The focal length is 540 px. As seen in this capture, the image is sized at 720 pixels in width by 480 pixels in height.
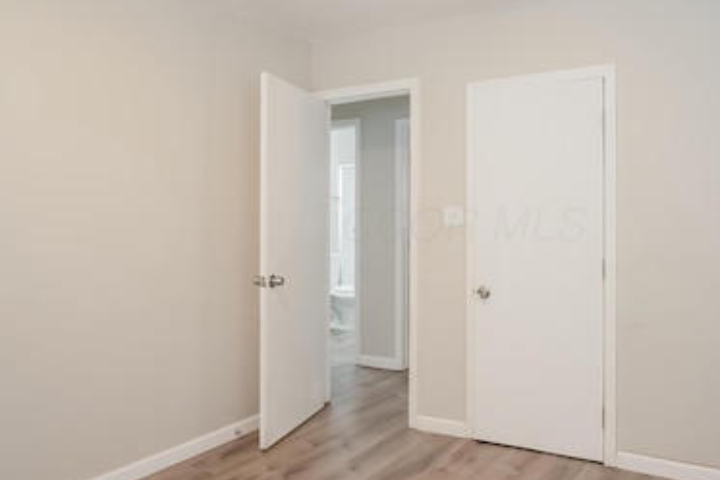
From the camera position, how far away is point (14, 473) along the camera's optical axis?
100 inches

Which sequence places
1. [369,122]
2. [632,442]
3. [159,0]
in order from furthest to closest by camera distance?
[369,122] → [159,0] → [632,442]

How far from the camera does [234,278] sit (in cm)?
337

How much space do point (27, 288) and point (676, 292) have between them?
289 centimetres

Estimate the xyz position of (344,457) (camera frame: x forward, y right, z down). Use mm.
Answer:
(2967, -49, 1159)

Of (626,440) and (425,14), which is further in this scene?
(425,14)

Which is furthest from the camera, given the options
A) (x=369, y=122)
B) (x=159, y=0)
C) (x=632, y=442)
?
(x=369, y=122)

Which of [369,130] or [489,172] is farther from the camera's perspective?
[369,130]

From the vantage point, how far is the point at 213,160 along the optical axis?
324cm

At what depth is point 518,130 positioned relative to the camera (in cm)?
286

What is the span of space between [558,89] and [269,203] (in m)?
1.71

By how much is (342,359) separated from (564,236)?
3.01m

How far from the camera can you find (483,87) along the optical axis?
2981mm

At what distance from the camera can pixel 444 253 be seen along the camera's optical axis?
3179mm

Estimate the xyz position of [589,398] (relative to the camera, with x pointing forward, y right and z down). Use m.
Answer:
(2.66, 1.22, 0.83)

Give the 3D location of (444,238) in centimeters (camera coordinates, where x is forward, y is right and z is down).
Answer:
(318, 53, -2)

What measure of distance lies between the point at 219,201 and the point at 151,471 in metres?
1.43

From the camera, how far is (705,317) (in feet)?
7.48

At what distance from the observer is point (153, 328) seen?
3.00 metres

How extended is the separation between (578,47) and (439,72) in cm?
85

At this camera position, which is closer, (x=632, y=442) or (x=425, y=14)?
(x=632, y=442)

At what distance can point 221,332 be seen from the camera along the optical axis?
3309 mm

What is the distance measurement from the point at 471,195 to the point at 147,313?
1.80 m
